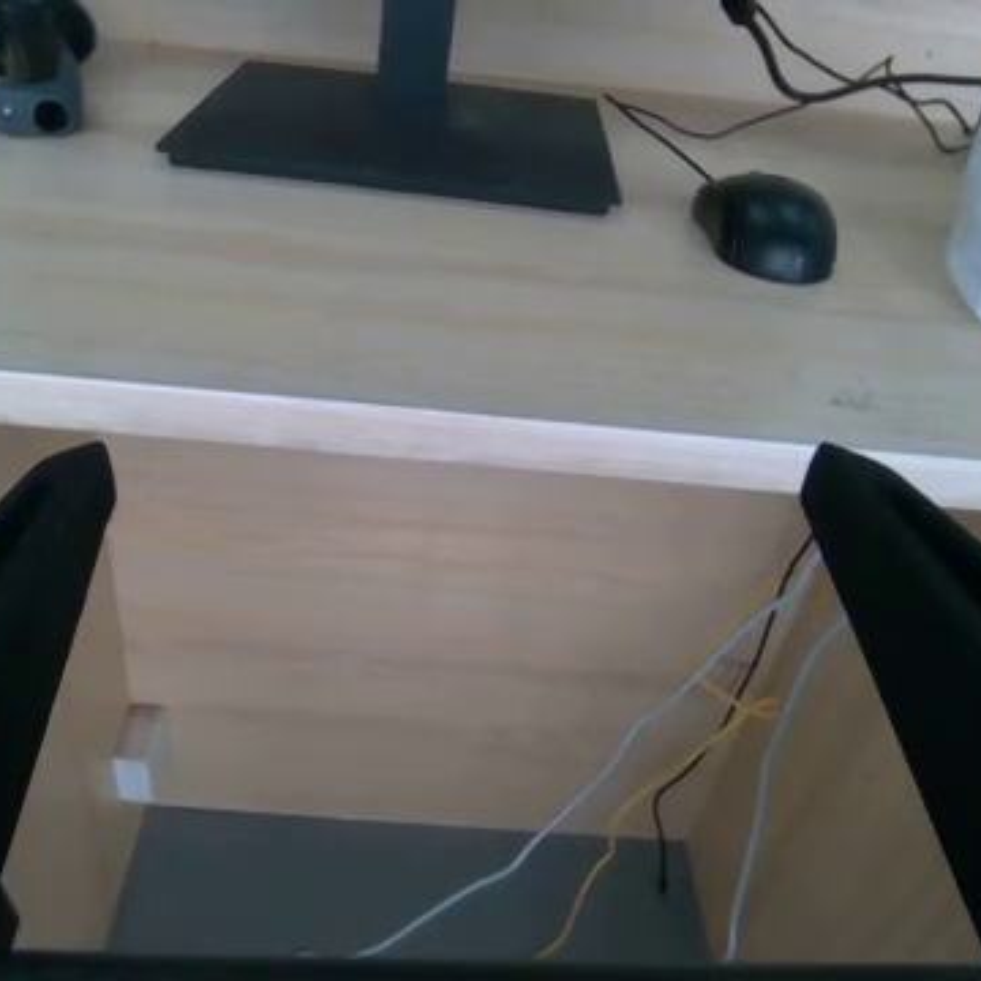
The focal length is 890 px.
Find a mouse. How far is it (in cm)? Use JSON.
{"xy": [767, 219], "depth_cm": 36.8}
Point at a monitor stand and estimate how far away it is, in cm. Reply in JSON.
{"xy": [391, 132], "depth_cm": 45.5}
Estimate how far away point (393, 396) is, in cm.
27.0
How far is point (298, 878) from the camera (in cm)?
107.7
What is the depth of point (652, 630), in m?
0.925
